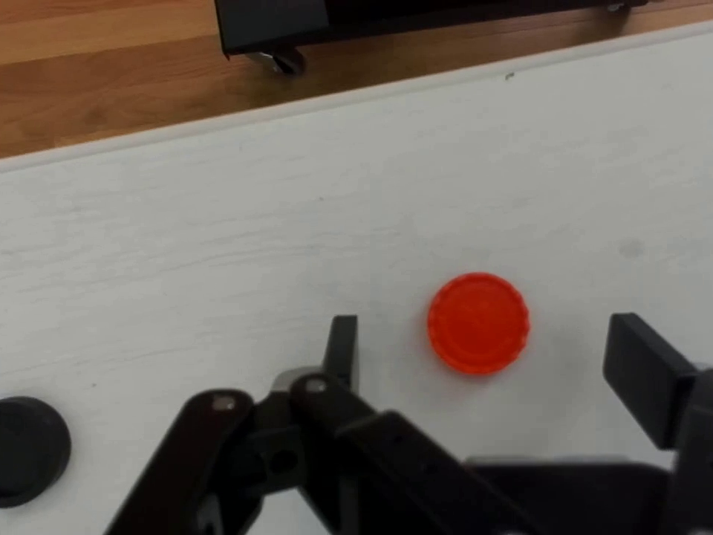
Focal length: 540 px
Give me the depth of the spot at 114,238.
175mm

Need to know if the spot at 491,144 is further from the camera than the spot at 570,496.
yep

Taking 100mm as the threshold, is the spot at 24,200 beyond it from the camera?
yep

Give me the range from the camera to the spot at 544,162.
175mm

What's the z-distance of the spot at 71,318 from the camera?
174mm

